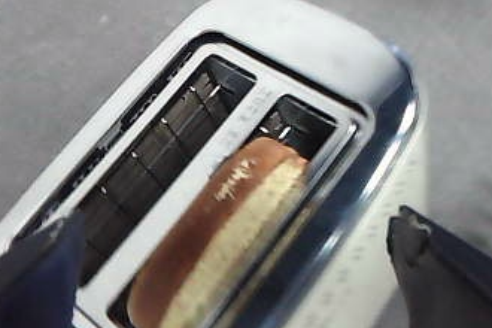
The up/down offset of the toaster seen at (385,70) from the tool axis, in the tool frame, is 4.0 cm down.
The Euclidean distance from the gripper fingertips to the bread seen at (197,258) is 19.7 cm.
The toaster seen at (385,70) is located 24.2 cm from the end effector's fingertips.
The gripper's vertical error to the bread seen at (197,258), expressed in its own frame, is 11.0 cm down.
